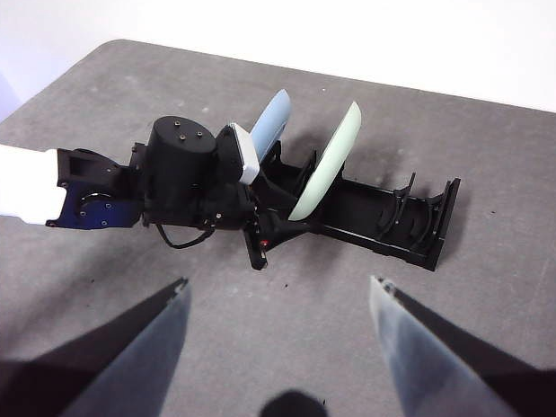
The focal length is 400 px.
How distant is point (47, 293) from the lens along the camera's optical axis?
624 mm

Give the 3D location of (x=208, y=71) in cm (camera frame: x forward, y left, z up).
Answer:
(95.9, 16.2, 32.2)

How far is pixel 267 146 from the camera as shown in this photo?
53.6cm

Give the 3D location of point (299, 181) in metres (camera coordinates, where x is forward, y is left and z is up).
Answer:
(0.648, -0.035, 0.043)

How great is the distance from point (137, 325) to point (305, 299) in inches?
19.58

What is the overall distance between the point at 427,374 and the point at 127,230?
0.657m

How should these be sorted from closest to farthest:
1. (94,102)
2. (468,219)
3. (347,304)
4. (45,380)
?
(45,380) → (347,304) → (468,219) → (94,102)

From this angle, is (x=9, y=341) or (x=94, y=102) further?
(x=94, y=102)

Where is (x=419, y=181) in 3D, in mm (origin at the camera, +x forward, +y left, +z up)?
(689, -243, 47)

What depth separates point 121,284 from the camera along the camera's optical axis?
0.622 m

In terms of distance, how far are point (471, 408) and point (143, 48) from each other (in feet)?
3.723

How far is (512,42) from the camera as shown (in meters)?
0.695

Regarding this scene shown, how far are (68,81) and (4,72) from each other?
20.25 inches

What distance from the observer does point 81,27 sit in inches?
43.33

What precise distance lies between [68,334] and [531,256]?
66.8 cm

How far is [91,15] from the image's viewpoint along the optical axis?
1.069m

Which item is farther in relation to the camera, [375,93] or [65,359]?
[375,93]

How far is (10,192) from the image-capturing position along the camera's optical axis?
1.176 feet

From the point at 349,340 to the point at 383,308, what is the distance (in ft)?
1.447

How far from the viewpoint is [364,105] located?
2.715 feet

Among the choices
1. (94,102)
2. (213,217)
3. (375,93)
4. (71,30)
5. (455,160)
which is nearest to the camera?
(213,217)

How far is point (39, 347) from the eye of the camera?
57.1 centimetres
